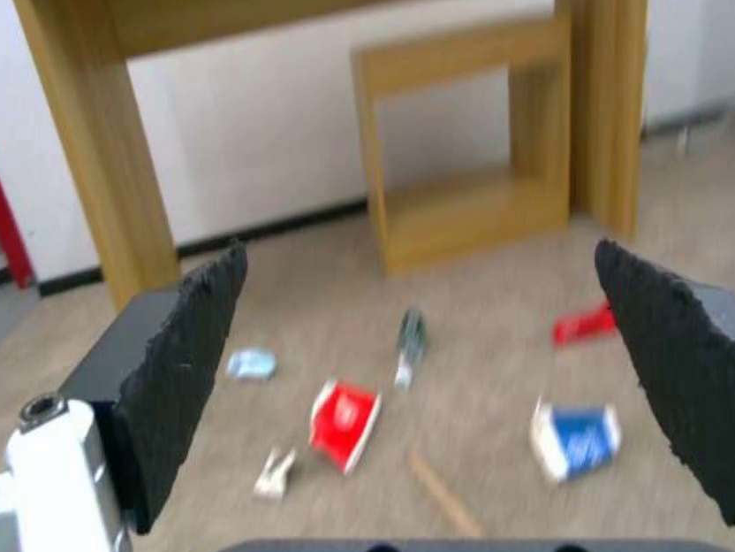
* **camera-to-spot at <482, 403> distance (cm):** 80
* **viewer distance to the spot at <535, 29> (cm):** 110
* **the spot at <287, 371>-the spot at <145, 39> closer to camera:** spot at <287, 371>
* **the spot at <328, 516> z distance from camera (cm):** 69
